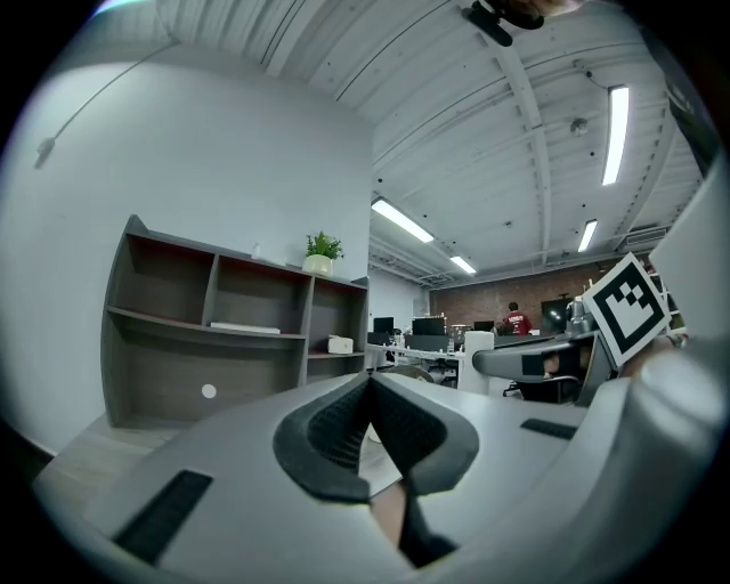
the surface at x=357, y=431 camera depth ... 3.5 in
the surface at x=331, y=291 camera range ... 29.2 in
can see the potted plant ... yes
